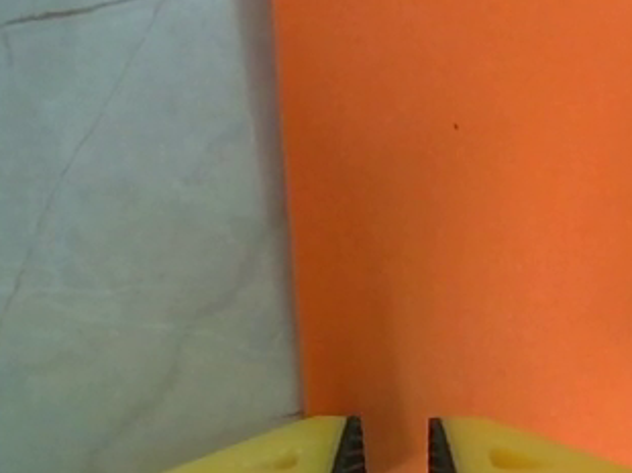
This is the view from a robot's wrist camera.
From where the picture was taken, the spot at column 56, row 374 is about eight centimetres away.
The range from the camera to the spot at column 135, row 392 is eight centimetres.
The spot at column 341, row 76 lies at roughly eight centimetres from the camera.
